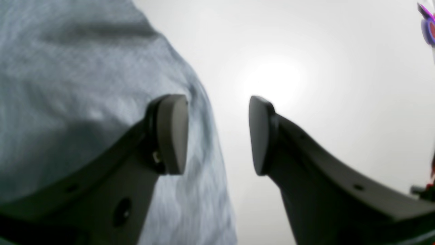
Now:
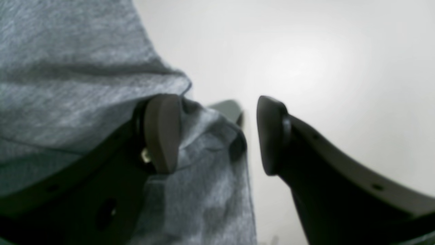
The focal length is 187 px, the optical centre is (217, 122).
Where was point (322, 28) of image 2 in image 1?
[259, 55]
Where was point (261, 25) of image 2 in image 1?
[224, 52]
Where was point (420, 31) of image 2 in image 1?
[318, 57]
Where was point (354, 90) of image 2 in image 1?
[283, 91]
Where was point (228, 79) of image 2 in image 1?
[207, 82]
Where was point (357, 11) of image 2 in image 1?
[278, 46]
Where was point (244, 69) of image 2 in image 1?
[216, 76]
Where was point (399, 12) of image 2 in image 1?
[304, 47]
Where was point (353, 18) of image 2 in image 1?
[277, 50]
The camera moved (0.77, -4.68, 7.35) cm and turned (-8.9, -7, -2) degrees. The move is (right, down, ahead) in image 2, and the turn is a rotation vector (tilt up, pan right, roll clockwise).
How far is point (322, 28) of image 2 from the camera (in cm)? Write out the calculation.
Same point in image 1: (259, 55)
Lens distortion: small
Corrected for the turn = (259, 55) rotated by (8.9, 7, 2) degrees = (291, 19)
Disparity in x = 291 − 322 = -31 px
Pixels from centre = 291 − 217 = 74 px
Depth = (focal length × move right − pixels from centre × move ahead) / disparity = (187 × 0.77 − 74 × 7.35) / (-31) = (143.99 − 543.9) / (-31) = -399.91 / (-31) = 12.9 cm
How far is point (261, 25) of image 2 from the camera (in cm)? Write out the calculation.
Same point in image 1: (224, 52)
Lens distortion: small
Corrected for the turn = (224, 52) rotated by (8.9, 7, 2) degrees = (252, 16)
Disparity in x = 252 − 261 = -9 px, too small to triangulate
Depth ≈ 11.8 cm
